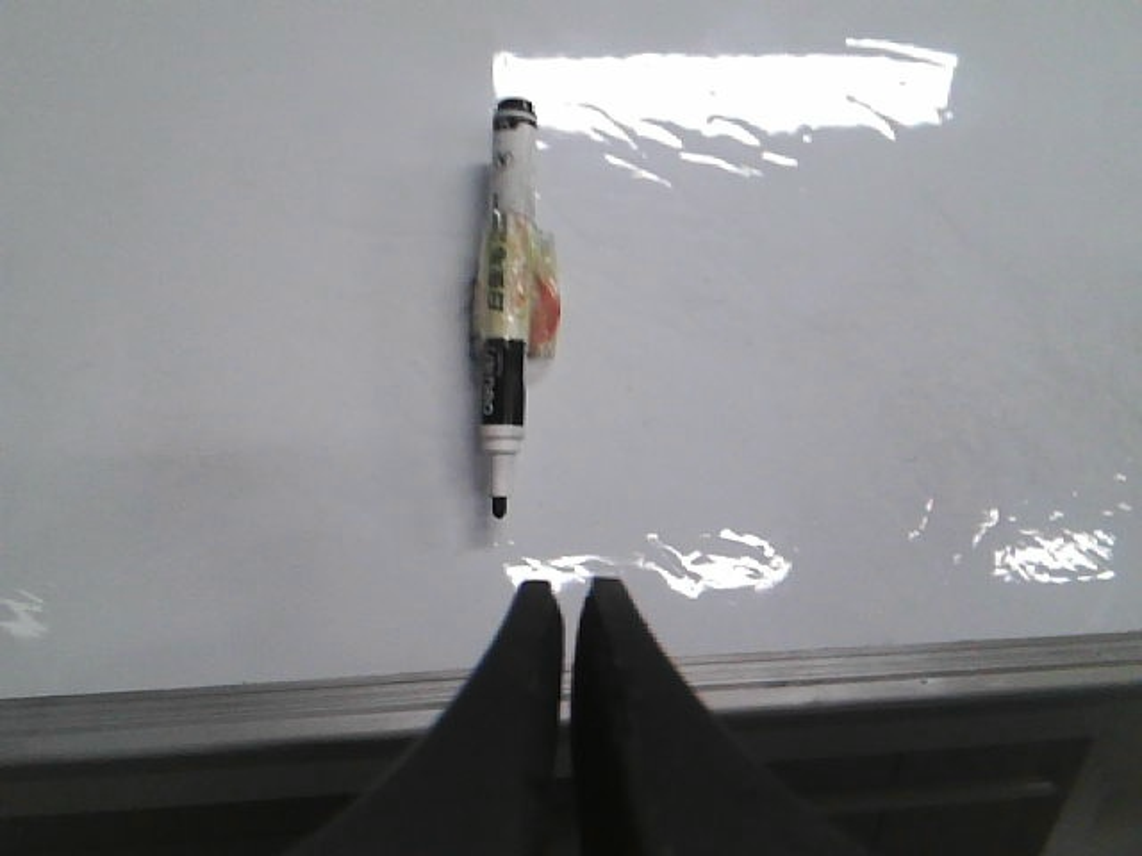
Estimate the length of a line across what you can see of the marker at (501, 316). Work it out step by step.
Actual size: about 12.9 cm
Opposite edges: (490, 496), (515, 99)
Apparent size = sqrt((515 - 490)^2 + (496 - 99)^2) = 398 px
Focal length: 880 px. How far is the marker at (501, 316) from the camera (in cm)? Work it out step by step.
Distance from the camera = focal length * actual size / apparent size = 880 * 12.9 / 398 = 28.5 cm
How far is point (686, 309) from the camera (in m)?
0.32
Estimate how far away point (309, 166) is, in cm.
30.7
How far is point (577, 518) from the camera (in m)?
0.30
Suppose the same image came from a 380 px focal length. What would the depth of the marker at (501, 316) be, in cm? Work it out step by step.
Distance from the camera = focal length * actual size / apparent size = 380 * 12.9 / 398 = 12.3 cm
